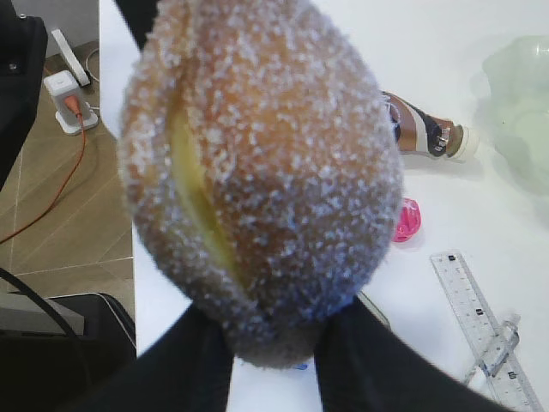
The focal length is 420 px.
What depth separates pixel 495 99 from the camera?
47.4cm

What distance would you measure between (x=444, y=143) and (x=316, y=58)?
1.243 ft

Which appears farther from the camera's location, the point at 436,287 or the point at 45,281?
the point at 45,281

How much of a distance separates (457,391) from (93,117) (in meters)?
1.429

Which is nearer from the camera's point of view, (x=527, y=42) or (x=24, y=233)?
(x=527, y=42)

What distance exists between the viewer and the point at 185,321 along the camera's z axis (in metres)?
0.087

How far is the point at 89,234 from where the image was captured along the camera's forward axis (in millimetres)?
1178

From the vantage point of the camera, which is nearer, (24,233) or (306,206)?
(306,206)

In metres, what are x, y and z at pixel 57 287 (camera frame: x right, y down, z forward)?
(-0.558, 0.249, 1.089)

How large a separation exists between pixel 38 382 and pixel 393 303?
0.566 metres

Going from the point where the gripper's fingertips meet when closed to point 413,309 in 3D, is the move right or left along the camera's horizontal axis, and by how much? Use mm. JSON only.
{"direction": "right", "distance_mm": 116}

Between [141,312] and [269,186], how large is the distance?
290mm

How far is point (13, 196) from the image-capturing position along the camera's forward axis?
123.1cm

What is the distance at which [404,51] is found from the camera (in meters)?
0.537

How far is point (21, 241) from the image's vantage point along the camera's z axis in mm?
1154

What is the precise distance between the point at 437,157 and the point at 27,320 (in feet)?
2.300

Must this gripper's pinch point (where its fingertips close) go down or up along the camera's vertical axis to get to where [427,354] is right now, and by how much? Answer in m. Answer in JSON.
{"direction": "down", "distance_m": 0.105}

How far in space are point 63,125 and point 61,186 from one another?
0.671 ft

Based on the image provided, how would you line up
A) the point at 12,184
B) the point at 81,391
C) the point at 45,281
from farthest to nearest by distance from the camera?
the point at 12,184 > the point at 45,281 > the point at 81,391

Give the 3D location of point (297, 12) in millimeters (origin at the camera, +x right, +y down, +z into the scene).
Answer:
(4, -33, 78)

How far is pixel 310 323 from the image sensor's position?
0.088 m

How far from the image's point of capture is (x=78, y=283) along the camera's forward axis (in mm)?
1096

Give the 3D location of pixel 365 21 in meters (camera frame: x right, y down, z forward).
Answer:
(0.120, -0.224, 0.562)

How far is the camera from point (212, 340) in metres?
0.081

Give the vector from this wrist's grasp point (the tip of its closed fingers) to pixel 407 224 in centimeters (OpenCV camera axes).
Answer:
(11.9, 0.5, 25.6)

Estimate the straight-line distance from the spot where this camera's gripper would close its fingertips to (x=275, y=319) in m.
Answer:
0.038

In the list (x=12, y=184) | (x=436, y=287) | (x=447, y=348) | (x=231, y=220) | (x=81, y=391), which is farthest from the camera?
(x=12, y=184)
